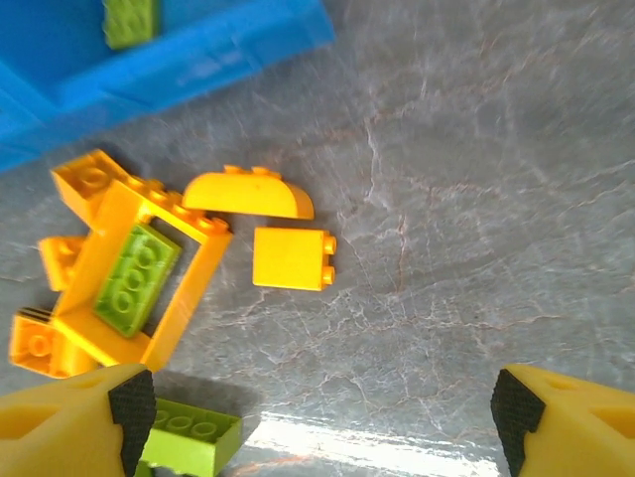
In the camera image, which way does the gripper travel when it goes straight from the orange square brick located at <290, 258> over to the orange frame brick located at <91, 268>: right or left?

left

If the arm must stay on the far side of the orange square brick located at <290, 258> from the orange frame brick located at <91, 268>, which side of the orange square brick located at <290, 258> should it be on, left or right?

right

